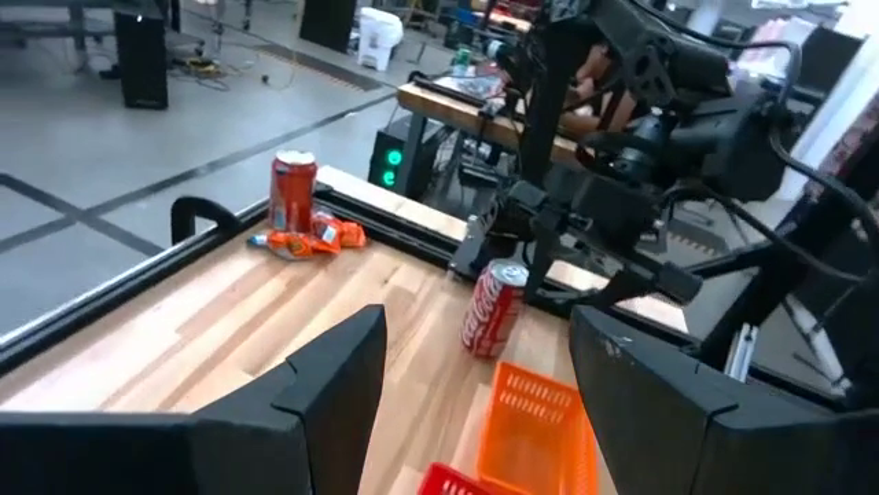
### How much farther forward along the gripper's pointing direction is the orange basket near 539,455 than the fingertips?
28 cm or so.

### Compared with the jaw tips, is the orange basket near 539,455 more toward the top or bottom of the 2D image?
The orange basket near 539,455 is closer to the bottom edge than the jaw tips.

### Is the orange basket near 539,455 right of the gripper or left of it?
That's right.

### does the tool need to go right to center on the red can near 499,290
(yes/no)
yes

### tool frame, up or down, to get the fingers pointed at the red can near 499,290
The gripper should go down.

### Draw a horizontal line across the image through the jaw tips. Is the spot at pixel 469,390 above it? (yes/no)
No.

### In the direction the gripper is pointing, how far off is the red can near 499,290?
Roughly 39 cm.

